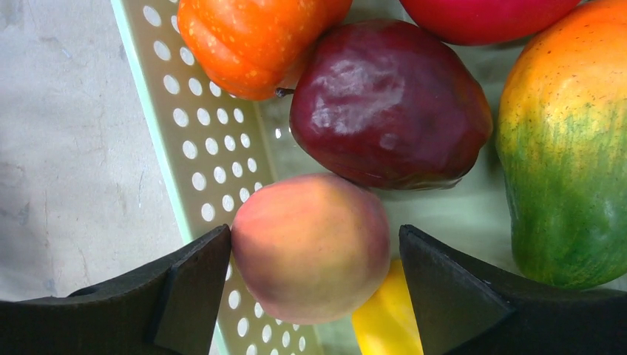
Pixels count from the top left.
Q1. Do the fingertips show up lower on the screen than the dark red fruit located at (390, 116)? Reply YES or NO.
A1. YES.

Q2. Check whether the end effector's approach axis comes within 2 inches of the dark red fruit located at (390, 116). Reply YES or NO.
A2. NO.

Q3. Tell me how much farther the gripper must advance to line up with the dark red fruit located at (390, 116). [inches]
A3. 0.7

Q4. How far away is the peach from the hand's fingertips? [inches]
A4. 0.7

